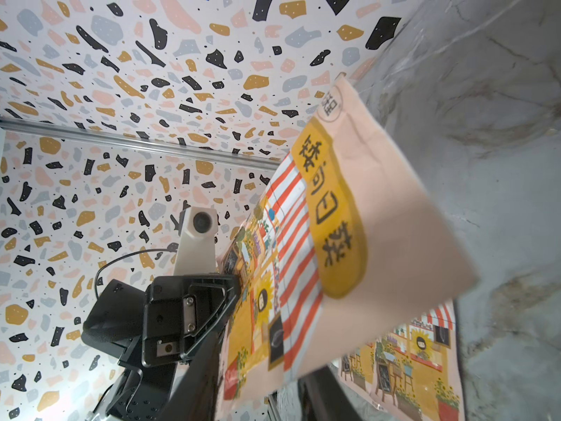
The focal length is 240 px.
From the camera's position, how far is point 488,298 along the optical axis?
20.8 centimetres

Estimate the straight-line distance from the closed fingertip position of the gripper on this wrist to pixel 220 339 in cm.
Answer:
8.6

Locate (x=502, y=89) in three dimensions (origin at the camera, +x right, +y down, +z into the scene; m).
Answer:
(0.185, -0.094, 0.217)

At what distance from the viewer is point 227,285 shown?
0.178m

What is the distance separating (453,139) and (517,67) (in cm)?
6.4

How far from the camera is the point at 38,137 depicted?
0.698m

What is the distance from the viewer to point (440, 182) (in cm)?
26.2

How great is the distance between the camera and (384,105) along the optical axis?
367 mm

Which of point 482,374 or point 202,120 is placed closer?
point 482,374

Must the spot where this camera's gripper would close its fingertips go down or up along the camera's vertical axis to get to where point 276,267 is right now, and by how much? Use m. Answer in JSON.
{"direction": "up", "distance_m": 0.025}

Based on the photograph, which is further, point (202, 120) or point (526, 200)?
point (202, 120)

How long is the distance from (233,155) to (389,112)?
58.3cm

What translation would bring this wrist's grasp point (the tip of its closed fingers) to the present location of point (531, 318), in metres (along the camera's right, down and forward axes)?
(0.181, 0.019, 0.087)

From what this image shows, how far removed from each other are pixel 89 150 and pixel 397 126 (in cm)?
90.3

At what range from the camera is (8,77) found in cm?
50.4

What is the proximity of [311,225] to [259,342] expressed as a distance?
0.053 meters

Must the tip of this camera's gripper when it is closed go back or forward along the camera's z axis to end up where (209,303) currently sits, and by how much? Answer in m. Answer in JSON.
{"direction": "forward", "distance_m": 0.106}

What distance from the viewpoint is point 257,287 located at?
0.133 m

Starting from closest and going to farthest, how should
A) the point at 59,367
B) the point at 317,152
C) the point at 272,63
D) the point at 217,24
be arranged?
the point at 317,152 → the point at 217,24 → the point at 272,63 → the point at 59,367

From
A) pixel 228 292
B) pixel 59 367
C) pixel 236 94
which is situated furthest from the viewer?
pixel 59 367

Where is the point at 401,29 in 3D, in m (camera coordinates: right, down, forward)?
(0.169, -0.238, 0.349)

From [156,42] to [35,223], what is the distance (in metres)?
0.692

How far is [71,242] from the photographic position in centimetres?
69.4

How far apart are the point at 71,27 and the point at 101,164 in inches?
17.73

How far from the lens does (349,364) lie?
371 mm

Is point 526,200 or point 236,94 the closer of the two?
point 526,200

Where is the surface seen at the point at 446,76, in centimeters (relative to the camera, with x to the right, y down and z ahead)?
(17.6, -13.4, 27.0)
